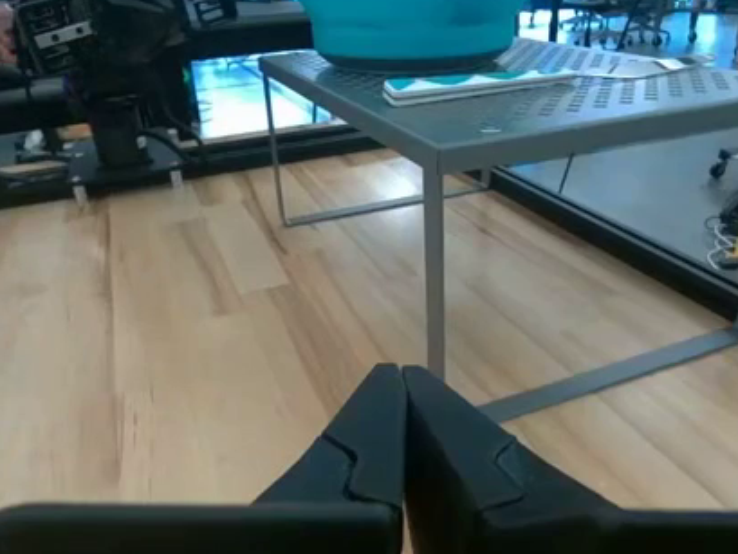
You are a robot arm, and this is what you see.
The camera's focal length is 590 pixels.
<question>What depth does the camera see the surface at <448, 89> at, in cm?</question>
<answer>30.7 cm</answer>
<question>Of the surface at <379, 443> and the surface at <554, 329>, which lies nearer to the camera?</question>
<answer>the surface at <379, 443></answer>
<question>Pick the farther one: the surface at <446, 109> or the surface at <396, 325>.</question>
<answer>the surface at <396, 325></answer>
<question>What depth would a depth sensor at the camera report for the surface at <397, 112>, in cm?</question>
<answer>28.6 cm</answer>
<question>Guess how far the surface at <343, 452> is from the lens. Give it in cm.</question>
<answer>7.0 cm</answer>
<question>The surface at <554, 329> is how far from the surface at <397, 112>, in cm?</question>
<answer>19.1 cm</answer>
